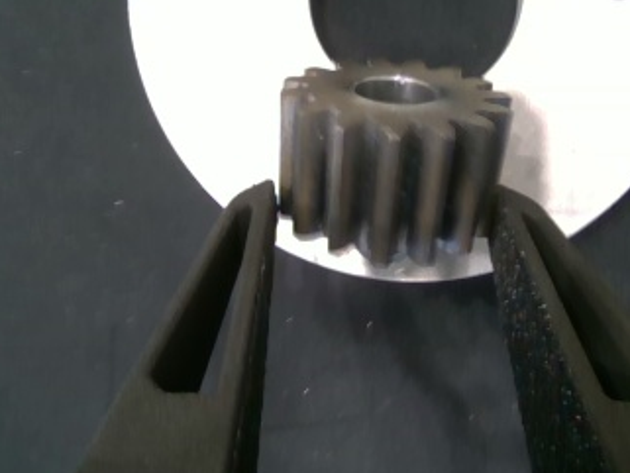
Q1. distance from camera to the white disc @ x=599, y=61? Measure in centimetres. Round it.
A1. Maybe 15 cm.

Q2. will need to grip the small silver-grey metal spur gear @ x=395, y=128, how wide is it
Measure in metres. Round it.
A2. Maybe 0.04 m.

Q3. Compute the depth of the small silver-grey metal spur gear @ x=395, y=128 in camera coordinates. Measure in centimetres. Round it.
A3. Roughly 11 cm from the viewpoint.

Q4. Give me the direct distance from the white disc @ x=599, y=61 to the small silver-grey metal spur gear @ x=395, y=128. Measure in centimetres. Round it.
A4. The distance is about 7 cm.

